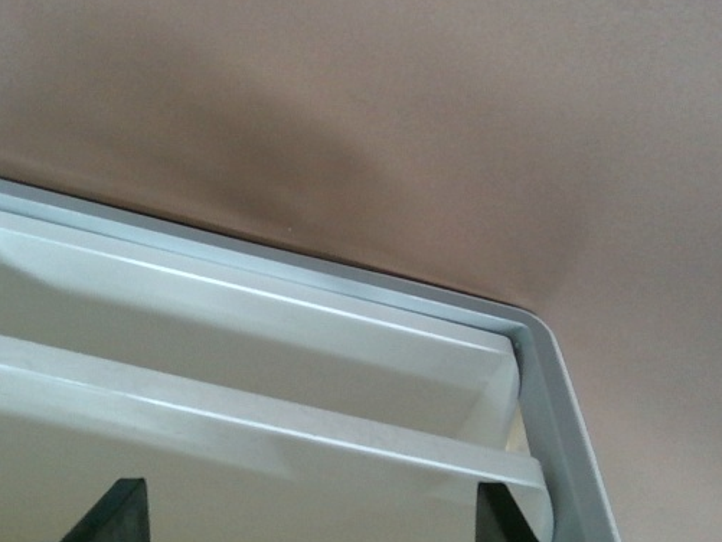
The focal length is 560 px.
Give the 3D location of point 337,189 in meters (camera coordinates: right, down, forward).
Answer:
(-0.010, -0.033, 0.231)

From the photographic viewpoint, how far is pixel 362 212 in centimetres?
23.6

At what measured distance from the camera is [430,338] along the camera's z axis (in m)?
0.240

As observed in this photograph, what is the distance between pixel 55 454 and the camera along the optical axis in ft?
0.635

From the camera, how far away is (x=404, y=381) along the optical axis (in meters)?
0.250

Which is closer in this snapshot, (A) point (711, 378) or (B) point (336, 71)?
(B) point (336, 71)

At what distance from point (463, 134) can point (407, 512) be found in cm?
14.0

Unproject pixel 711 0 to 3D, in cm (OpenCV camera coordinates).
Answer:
(10.9, -8.4, 18.1)

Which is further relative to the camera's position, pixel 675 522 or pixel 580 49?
pixel 675 522

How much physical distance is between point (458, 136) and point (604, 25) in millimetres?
58

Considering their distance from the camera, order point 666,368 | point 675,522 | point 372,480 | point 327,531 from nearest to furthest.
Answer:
point 372,480 < point 327,531 < point 666,368 < point 675,522

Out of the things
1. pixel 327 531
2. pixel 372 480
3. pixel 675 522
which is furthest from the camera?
pixel 675 522

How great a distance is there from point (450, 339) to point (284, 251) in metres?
0.082

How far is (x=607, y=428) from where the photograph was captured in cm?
29.7

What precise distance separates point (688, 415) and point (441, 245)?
16.5 centimetres

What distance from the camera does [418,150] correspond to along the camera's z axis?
21.8 centimetres

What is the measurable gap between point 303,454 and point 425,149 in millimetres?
121

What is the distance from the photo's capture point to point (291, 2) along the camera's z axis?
0.191m

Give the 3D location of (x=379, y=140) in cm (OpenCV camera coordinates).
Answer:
(0.7, -5.0, 21.7)

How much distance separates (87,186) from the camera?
0.784 feet

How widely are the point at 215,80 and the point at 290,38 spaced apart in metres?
0.033

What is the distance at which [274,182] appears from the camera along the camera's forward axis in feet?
0.757
